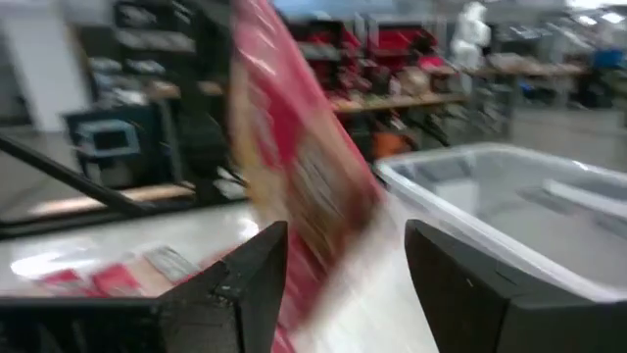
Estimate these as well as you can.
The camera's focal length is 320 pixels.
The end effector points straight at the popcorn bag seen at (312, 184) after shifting 1.2 centimeters to the left and 1.1 centimeters up.
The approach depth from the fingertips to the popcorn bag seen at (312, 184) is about 1.7 centimeters.
